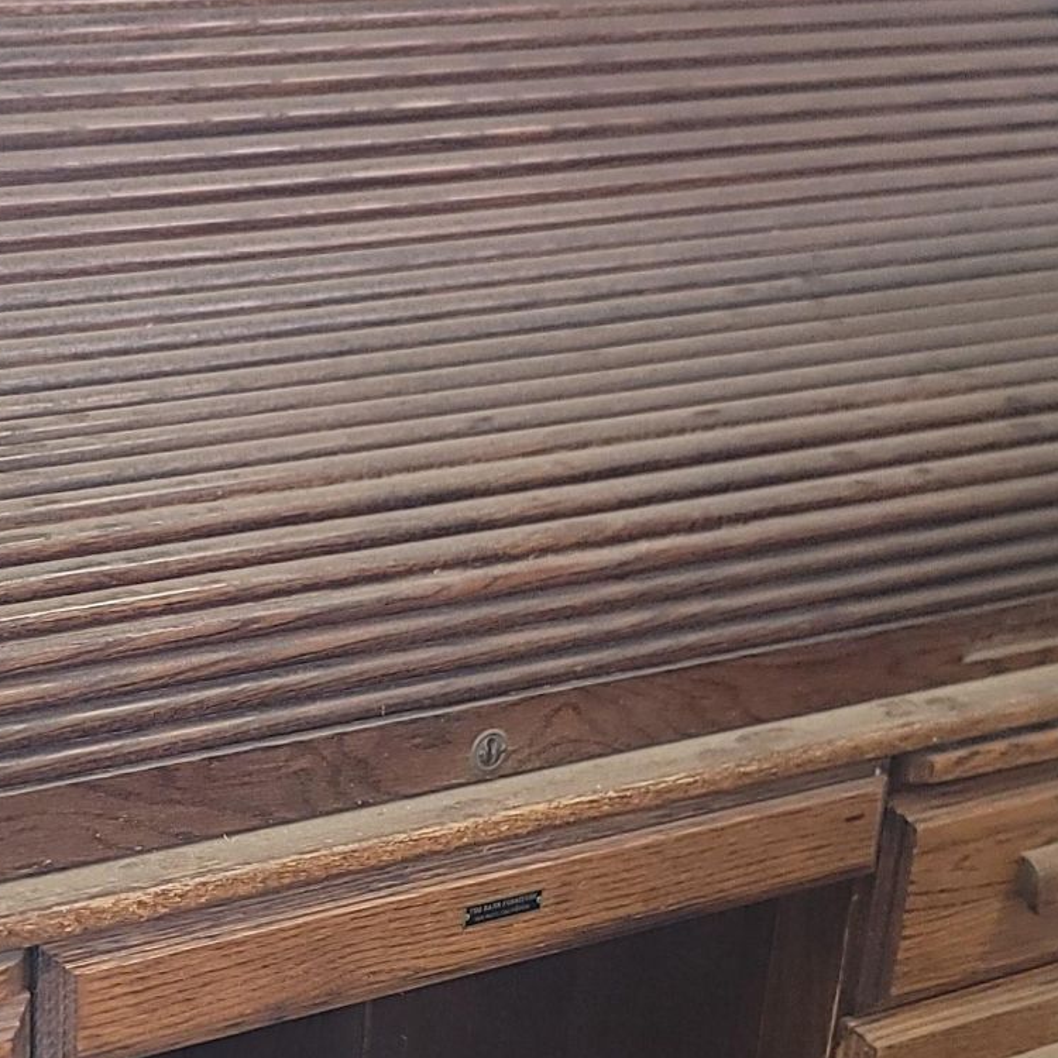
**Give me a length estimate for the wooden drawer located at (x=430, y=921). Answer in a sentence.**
It comes to about 1.8 ft.

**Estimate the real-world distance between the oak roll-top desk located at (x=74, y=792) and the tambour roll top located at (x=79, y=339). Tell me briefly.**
Around 0.9 ft.

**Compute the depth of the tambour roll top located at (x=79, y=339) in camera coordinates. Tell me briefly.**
Roughly 7.7 ft.

